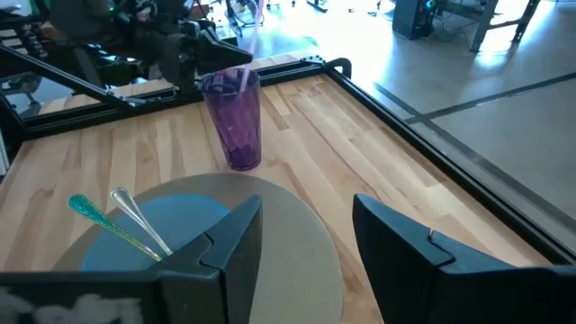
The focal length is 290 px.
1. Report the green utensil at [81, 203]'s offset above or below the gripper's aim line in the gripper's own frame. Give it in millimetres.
You'd move 116 mm down.
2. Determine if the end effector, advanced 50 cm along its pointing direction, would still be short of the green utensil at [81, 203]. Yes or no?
No.
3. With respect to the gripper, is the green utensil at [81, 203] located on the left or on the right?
The green utensil at [81, 203]? left.
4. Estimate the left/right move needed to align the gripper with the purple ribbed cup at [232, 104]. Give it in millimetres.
Something like 87 mm left.
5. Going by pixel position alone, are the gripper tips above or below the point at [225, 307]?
In the image, the gripper tips are above the point at [225, 307].
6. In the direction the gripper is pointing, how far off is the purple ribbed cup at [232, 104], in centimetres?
Roughly 32.7 cm ahead of the tips.
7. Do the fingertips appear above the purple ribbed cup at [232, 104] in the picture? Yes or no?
No.
